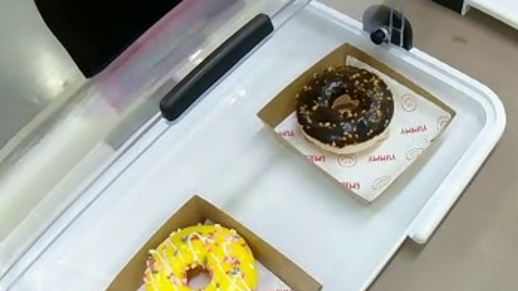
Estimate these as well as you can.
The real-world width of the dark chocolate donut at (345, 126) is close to 91 mm.
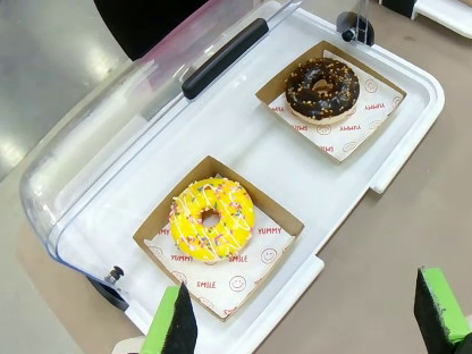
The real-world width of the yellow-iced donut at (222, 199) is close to 90 mm.
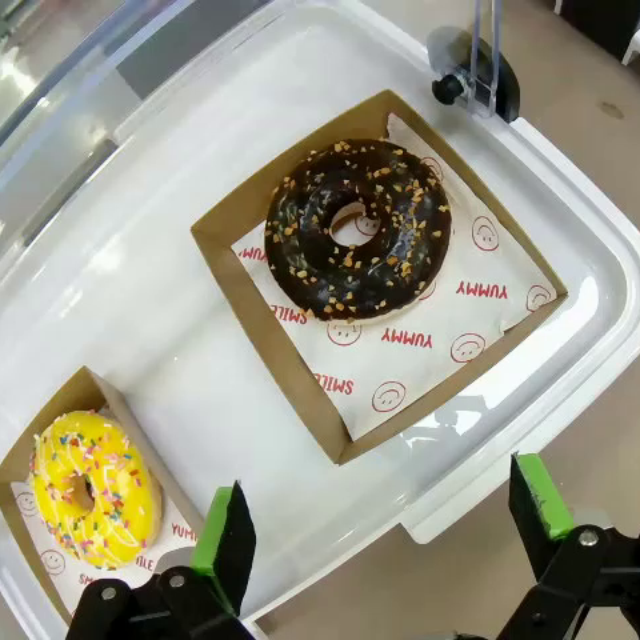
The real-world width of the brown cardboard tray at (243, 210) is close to 135 mm.
